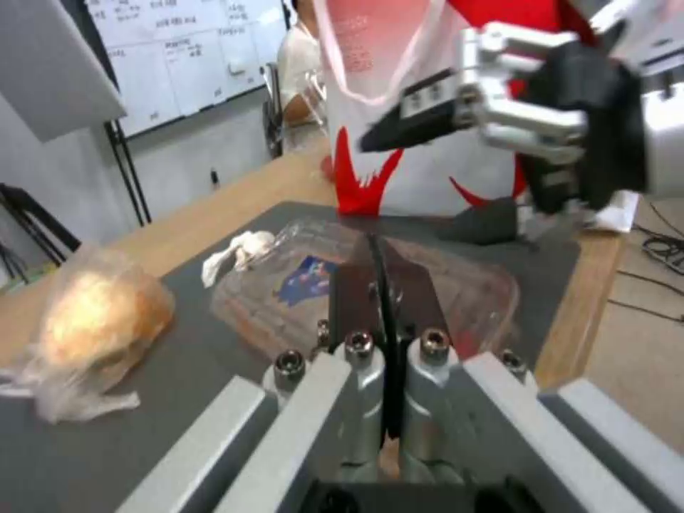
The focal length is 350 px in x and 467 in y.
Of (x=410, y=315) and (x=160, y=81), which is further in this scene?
(x=160, y=81)

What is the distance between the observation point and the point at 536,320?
20.6 centimetres

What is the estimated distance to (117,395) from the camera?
259 millimetres

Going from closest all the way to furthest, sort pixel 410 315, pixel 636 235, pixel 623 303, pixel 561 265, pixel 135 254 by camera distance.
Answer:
pixel 410 315, pixel 561 265, pixel 135 254, pixel 623 303, pixel 636 235

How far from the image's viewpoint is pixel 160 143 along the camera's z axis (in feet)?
8.501

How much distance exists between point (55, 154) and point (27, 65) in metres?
1.055

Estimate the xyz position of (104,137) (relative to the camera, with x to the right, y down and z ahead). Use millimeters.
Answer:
(-1583, -606, 2288)

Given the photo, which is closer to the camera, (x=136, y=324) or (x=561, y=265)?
(x=561, y=265)

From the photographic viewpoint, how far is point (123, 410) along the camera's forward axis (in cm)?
24.6

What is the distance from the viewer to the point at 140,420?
0.767 feet

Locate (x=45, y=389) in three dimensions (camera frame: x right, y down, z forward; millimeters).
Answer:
(-213, 71, 246)

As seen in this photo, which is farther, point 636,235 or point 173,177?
point 173,177

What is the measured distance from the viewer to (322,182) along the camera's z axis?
56.5 centimetres

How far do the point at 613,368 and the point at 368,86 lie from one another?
46.08 inches

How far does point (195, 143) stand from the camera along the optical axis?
109.34 inches

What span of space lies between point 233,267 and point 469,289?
249mm

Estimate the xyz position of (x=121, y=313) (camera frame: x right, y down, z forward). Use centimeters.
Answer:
(-17.7, 3.3, 27.7)

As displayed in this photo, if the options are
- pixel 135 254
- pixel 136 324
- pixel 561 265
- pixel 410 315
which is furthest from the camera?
pixel 135 254

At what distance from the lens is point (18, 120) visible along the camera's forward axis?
199.4 centimetres

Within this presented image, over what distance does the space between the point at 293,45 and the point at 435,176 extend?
6.025 feet

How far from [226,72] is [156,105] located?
60.7 cm

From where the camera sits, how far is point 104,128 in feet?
7.460

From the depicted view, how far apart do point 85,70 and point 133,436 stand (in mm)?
1449
